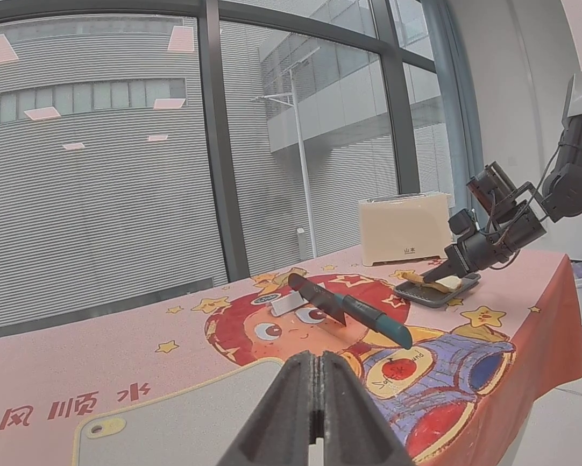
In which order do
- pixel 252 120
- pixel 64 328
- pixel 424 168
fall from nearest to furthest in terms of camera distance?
pixel 64 328 < pixel 252 120 < pixel 424 168

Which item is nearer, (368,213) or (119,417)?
(119,417)

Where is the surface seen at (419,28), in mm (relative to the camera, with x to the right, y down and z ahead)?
(1197, -1919, 2102)

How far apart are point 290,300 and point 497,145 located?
259.2cm

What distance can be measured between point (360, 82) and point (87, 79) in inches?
65.97

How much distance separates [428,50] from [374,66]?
86.3cm

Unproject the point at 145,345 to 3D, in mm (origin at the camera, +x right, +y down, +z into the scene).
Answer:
(-247, 191, 434)

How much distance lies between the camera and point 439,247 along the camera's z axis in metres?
0.648

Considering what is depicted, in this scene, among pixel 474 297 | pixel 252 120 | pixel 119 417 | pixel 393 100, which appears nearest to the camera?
pixel 119 417

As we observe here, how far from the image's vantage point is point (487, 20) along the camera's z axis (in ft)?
5.955

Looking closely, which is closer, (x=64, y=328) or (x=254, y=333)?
(x=254, y=333)

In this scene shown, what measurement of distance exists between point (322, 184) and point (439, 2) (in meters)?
2.222

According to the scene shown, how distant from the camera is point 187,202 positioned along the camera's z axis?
1335 millimetres

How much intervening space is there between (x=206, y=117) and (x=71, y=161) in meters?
0.670

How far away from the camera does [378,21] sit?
1828 millimetres

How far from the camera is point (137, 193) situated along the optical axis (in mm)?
1211

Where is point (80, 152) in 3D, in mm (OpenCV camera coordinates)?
(-942, -345, 1059)

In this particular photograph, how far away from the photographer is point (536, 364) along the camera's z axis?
334mm

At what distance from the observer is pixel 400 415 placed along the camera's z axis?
0.779ft

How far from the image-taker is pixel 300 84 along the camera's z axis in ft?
5.095

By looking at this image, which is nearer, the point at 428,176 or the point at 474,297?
the point at 474,297

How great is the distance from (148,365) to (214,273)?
1.062 meters

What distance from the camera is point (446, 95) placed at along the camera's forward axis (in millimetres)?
2071
